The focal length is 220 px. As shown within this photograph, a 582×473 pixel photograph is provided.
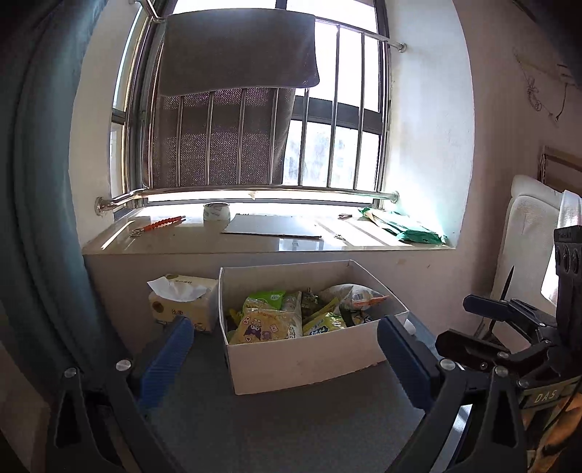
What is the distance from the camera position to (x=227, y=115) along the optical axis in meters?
0.738

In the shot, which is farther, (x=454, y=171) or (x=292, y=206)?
(x=292, y=206)

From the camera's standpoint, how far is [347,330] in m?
0.283

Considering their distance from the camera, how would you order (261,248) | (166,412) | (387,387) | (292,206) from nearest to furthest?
(166,412), (387,387), (261,248), (292,206)

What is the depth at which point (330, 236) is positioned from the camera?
0.636 m

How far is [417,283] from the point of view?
0.651m

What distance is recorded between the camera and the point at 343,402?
28.4 cm

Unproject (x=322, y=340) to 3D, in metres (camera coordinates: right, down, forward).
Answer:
(0.047, 0.116, 0.276)

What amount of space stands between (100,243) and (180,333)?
63.4cm

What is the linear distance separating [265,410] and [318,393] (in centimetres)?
8.8

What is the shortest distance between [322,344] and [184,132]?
881mm

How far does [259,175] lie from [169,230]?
0.434 metres

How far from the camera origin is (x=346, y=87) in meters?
0.772

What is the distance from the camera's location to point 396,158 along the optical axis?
3.091 ft

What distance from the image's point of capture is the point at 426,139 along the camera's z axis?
2.362 ft

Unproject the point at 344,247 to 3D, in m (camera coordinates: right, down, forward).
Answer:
(0.149, -0.013, 0.567)

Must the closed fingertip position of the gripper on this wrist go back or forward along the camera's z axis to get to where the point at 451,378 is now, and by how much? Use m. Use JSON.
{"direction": "back", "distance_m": 0.075}

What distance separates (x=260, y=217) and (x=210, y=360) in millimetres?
518

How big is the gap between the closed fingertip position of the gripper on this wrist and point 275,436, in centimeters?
23.6

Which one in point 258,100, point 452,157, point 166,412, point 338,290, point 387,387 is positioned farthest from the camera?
point 258,100

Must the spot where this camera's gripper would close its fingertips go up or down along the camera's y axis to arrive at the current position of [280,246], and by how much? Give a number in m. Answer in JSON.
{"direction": "up", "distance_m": 0.048}

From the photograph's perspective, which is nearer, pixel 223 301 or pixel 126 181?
pixel 223 301

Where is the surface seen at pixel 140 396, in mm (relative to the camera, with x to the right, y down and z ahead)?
(-51, 50, 54)

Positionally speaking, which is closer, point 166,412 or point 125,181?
point 166,412

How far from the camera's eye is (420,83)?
0.645 metres

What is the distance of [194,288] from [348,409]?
0.350 metres

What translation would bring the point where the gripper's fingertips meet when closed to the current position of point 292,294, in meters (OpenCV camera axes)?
(0.013, 0.054, 0.334)
